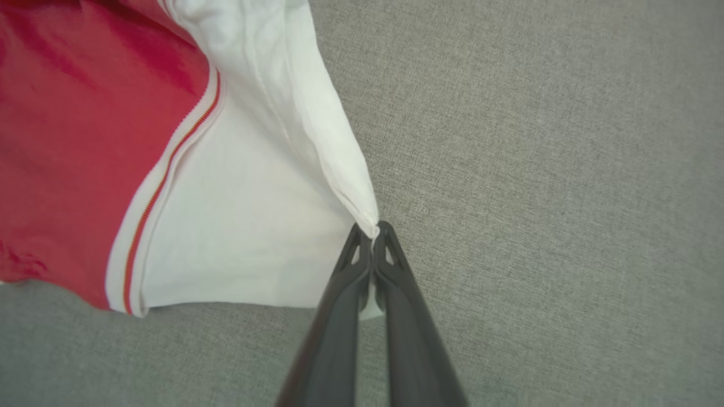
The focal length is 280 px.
For this image, determine the depth of the surface at (205, 122). -> The depth is 5.6 in.
Camera distance of the surface at (234, 372)? -> 5.3 in, roughly.
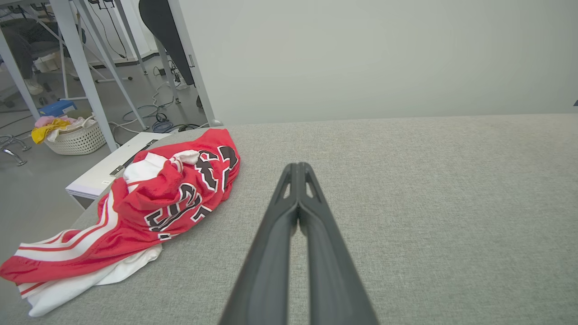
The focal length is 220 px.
For this image, determine the depth of the surface at (158, 161). -> The depth is 12.4 in.
Camera distance of the surface at (63, 13)? -> 27.9 in, roughly.
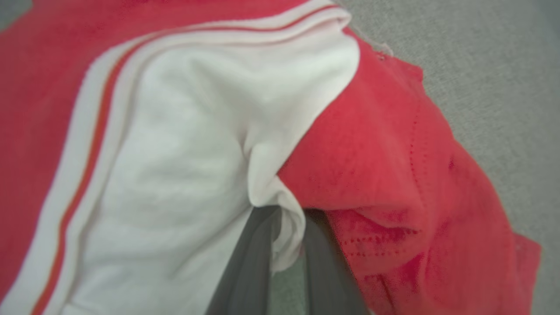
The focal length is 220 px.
For this image, determine the depth of the surface at (426, 11). -> The depth is 4.7 in.
Camera distance of the surface at (499, 80)? -> 4.7 in, roughly.
